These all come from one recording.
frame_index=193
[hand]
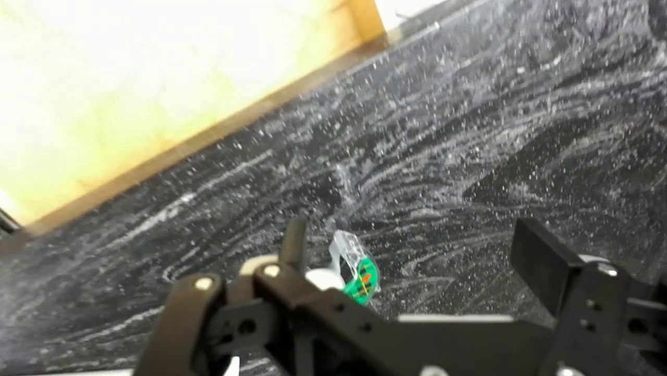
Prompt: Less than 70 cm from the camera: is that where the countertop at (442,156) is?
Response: Yes

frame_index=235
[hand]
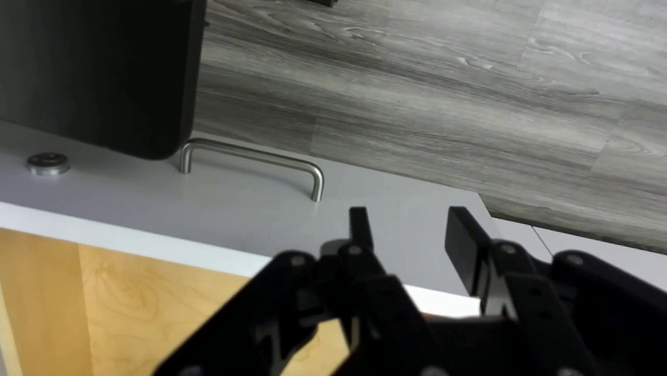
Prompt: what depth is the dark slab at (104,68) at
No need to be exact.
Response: Around 21 cm

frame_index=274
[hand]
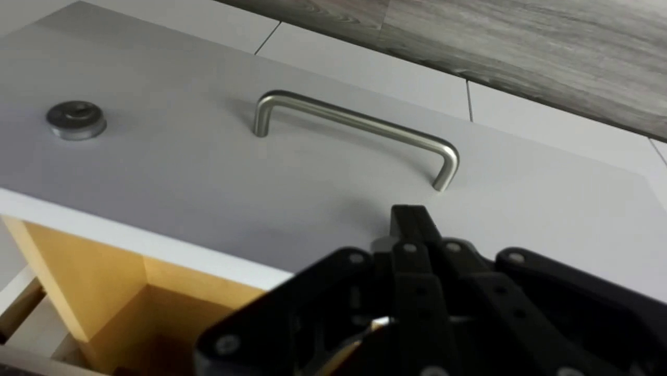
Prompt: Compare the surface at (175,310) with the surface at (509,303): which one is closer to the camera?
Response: The surface at (509,303)

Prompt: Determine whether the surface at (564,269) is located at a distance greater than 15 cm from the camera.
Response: No

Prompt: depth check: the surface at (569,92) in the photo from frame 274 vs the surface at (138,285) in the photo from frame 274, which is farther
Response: The surface at (569,92) in the photo from frame 274

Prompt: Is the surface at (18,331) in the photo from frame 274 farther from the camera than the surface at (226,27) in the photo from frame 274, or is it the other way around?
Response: The surface at (226,27) in the photo from frame 274

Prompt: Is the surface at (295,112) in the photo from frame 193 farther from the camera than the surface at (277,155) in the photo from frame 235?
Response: No

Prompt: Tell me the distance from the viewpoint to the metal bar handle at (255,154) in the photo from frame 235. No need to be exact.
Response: Around 30 cm

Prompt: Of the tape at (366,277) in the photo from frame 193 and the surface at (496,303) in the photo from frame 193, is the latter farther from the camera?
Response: Yes

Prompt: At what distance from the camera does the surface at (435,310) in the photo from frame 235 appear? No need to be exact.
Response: Around 25 cm

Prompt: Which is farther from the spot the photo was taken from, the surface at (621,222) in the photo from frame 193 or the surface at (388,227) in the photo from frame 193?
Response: The surface at (621,222) in the photo from frame 193

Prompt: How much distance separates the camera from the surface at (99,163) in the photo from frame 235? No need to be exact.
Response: Around 28 cm

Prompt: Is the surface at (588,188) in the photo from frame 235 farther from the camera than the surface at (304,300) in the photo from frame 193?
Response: Yes

